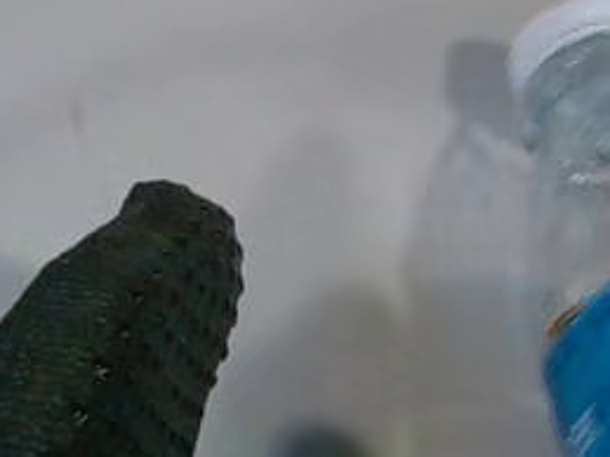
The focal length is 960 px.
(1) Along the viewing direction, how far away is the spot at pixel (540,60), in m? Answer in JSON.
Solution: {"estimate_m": 0.173}
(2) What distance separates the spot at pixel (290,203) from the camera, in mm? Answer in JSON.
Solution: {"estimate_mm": 173}
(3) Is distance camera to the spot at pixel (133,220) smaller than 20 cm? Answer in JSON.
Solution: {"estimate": true}
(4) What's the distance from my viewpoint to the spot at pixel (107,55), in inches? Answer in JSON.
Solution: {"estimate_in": 7.0}
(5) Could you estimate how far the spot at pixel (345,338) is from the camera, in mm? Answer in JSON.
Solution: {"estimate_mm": 162}
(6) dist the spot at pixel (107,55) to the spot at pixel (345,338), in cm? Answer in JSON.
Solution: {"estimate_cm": 6.7}
